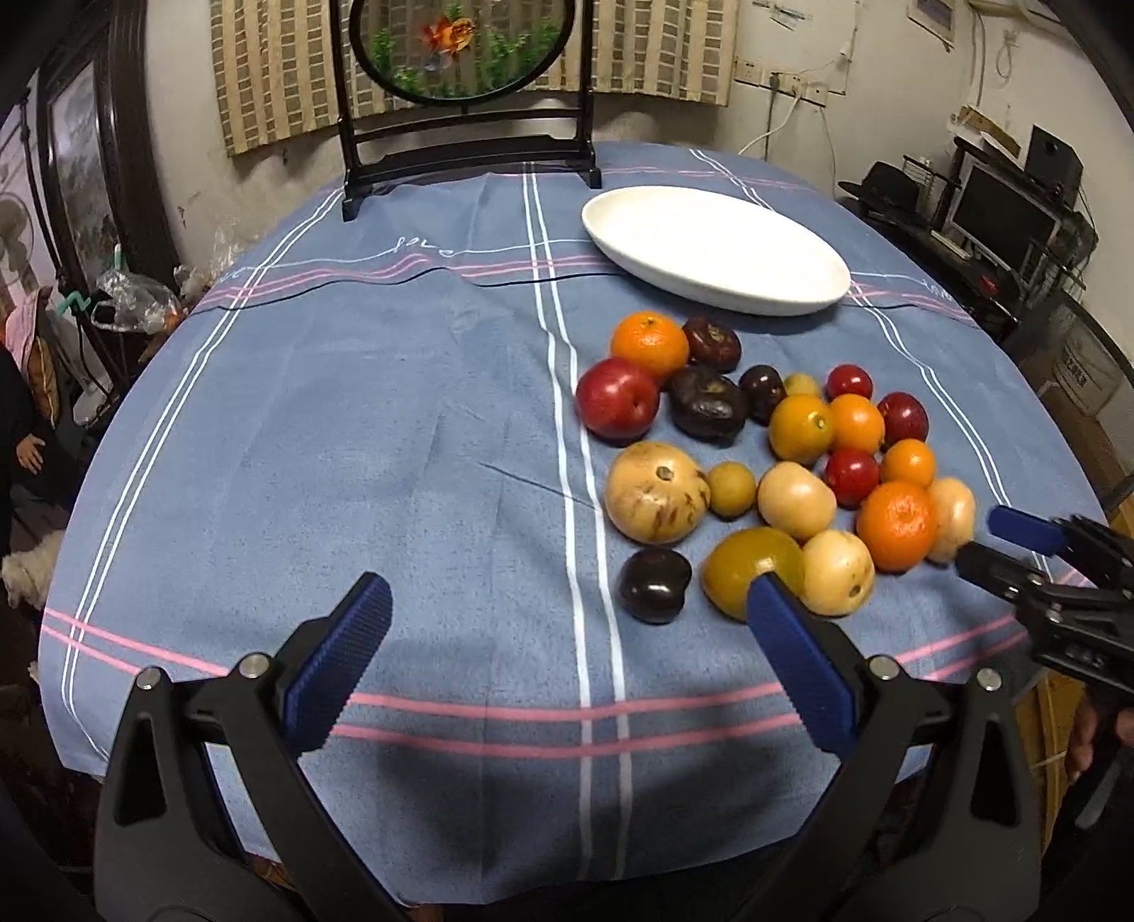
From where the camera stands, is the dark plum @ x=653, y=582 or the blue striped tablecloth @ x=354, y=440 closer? The dark plum sits closer.
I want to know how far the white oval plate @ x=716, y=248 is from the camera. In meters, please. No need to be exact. 0.38 m from the camera.
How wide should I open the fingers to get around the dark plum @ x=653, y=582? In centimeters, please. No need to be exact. About 3 cm.
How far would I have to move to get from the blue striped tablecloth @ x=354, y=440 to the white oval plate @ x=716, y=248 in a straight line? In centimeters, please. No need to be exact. approx 36 cm
